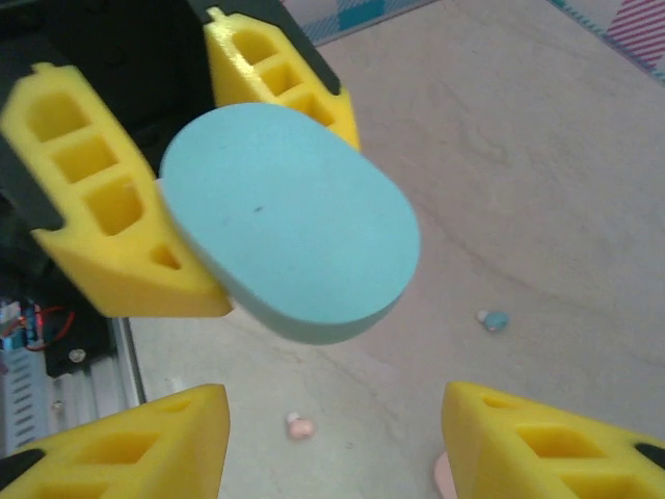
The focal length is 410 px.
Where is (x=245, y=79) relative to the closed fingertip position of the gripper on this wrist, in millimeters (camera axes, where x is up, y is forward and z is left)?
(78, 9, 22)

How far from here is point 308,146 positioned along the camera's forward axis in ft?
0.296

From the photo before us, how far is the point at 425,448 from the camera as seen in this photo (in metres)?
0.350

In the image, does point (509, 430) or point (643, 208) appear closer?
point (509, 430)

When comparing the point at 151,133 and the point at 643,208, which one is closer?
the point at 151,133

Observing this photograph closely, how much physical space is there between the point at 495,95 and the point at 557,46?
0.441 ft

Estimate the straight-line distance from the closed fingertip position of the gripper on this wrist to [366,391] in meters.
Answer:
0.302

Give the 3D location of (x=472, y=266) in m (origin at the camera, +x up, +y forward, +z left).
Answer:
(-0.016, 0.424, -0.151)

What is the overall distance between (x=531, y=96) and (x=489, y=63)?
8.0 centimetres

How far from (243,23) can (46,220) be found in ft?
0.225

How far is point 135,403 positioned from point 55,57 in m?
0.380

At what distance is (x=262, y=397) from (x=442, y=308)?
195 mm

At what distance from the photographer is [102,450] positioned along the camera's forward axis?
69 millimetres

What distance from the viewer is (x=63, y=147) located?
8.3cm

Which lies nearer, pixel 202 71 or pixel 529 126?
pixel 202 71

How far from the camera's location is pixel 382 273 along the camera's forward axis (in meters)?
0.081

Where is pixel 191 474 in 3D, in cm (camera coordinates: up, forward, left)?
(-3.9, 7.1, 2.4)

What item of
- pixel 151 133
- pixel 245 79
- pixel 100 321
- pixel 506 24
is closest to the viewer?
pixel 245 79

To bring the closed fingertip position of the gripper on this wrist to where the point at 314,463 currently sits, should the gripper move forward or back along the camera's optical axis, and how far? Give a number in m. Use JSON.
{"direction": "forward", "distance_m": 0.260}

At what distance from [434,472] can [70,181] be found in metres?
0.355

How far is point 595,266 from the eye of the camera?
0.410m

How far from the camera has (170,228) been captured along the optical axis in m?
0.083

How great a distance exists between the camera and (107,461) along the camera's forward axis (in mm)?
70

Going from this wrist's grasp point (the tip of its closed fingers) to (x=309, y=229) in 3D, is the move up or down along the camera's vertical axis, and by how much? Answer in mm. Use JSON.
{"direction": "up", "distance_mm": 39}

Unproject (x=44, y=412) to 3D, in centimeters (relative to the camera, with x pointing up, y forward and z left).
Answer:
(-15.9, 39.9, 28.0)

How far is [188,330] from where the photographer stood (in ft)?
1.391

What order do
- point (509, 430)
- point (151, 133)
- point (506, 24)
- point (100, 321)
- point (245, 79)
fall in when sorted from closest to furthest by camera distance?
point (509, 430) < point (245, 79) < point (151, 133) < point (100, 321) < point (506, 24)
